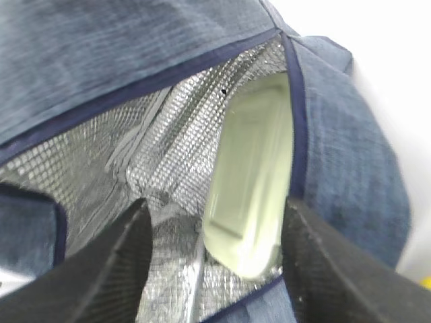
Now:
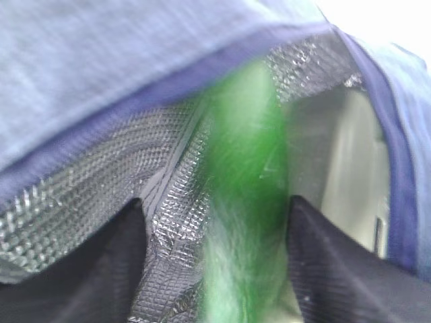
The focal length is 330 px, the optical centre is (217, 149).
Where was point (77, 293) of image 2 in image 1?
on the gripper
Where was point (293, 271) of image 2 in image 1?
on the gripper
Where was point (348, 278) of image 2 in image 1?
on the gripper
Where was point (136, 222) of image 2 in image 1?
on the gripper
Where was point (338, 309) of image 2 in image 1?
on the gripper
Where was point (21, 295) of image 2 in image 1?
on the gripper
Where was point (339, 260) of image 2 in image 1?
on the gripper
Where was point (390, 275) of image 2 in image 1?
on the gripper
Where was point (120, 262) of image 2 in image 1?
on the gripper
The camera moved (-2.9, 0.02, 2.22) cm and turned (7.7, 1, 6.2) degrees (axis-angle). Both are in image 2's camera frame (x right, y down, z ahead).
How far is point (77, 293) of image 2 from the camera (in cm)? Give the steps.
Match in image 1: it moves with the camera, so can't triangulate
Depth by eye ≈ 6.6 cm
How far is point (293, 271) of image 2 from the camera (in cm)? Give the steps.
Match in image 1: it moves with the camera, so can't triangulate
Depth by eye ≈ 10.3 cm
